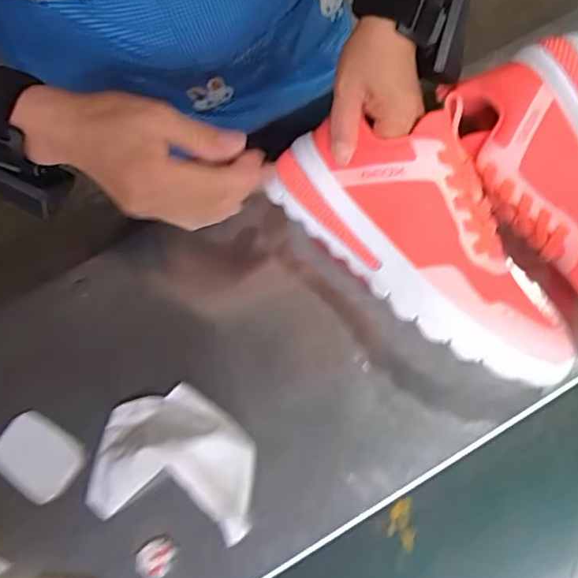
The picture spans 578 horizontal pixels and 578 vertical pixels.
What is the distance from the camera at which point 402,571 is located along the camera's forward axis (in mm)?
406

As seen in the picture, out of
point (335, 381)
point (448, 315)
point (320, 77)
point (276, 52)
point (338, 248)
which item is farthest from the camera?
point (320, 77)

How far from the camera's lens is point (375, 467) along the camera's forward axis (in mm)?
394

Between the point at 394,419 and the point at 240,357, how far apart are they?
122 millimetres

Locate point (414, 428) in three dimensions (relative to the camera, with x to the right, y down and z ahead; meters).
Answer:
(0.088, 0.095, 0.394)

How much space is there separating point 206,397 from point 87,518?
0.360 ft

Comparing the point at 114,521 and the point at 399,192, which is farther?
the point at 114,521

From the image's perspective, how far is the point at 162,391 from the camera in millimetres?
435

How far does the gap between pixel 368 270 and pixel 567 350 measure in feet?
0.432

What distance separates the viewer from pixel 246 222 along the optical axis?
454 mm

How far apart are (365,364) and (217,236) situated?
15.9 centimetres

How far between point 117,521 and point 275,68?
0.420 m

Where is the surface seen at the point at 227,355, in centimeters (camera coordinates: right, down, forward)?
(-4.4, 4.7, 43.5)

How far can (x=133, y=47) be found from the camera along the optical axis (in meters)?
0.419

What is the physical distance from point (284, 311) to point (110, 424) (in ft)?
0.474

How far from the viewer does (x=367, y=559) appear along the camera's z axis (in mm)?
409

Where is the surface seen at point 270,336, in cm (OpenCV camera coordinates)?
(-1.2, 3.4, 43.3)

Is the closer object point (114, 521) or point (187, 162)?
point (187, 162)

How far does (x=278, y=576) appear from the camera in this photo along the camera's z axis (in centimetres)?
39.7

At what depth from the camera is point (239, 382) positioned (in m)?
0.426

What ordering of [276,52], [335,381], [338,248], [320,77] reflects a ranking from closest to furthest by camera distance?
[338,248] → [335,381] → [276,52] → [320,77]

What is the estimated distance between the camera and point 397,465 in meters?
0.392

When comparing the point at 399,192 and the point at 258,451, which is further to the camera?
the point at 258,451
